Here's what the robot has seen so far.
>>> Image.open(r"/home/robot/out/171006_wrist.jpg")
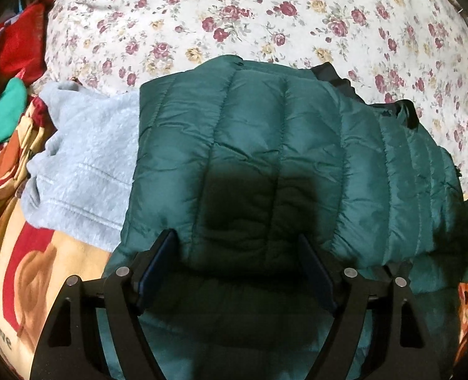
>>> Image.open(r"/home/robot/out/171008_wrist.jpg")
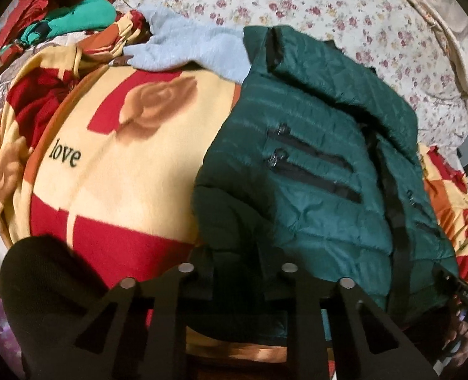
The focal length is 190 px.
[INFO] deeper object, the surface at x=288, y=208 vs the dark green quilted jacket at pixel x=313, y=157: the dark green quilted jacket at pixel x=313, y=157
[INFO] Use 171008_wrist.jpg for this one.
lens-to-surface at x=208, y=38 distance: 11.9 in
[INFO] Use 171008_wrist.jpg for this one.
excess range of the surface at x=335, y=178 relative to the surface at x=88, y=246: 2.0 in
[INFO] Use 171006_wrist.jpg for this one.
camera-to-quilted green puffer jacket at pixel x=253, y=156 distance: 4.8 in
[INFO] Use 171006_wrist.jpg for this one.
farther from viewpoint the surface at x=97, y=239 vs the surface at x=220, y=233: the surface at x=97, y=239
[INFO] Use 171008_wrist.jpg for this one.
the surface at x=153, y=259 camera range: 5.1 in
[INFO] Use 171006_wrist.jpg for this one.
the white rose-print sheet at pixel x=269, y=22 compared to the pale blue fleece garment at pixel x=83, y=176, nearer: the pale blue fleece garment
